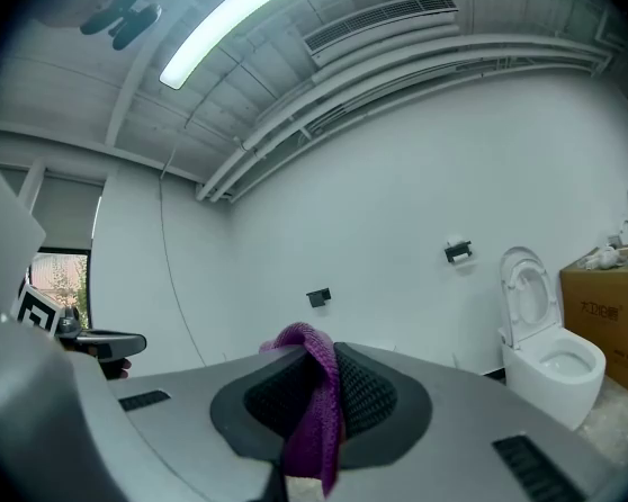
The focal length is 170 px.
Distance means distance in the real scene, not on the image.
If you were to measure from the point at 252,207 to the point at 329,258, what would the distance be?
128.6cm

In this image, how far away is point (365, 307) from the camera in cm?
133.0

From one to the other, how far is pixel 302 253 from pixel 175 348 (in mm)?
1571

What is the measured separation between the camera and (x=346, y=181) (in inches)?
59.97

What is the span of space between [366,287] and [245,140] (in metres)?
1.80

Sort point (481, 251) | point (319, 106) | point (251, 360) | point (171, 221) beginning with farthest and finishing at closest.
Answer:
point (171, 221), point (319, 106), point (481, 251), point (251, 360)

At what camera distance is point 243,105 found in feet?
4.67

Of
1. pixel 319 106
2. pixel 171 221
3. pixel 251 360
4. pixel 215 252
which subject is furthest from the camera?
pixel 215 252

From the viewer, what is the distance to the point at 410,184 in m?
1.24

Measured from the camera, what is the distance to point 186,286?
158.4cm

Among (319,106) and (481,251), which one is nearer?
(481,251)

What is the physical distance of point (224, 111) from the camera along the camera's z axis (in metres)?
1.42

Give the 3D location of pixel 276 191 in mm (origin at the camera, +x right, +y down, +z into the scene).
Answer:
(-449, -701, 1958)

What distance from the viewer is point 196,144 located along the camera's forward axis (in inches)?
65.04

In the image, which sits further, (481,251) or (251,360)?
(481,251)

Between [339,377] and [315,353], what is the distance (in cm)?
2.2

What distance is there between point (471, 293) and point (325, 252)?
123.7 cm

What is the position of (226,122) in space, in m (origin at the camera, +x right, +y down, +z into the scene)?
(-0.976, -1.430, 1.543)

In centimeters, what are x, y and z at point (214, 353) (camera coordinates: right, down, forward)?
(-108.8, 109.7, 153.3)

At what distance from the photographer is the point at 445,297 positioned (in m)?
1.04

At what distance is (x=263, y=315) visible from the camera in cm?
186.9

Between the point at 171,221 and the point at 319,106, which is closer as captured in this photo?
the point at 319,106

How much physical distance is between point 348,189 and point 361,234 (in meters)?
0.45
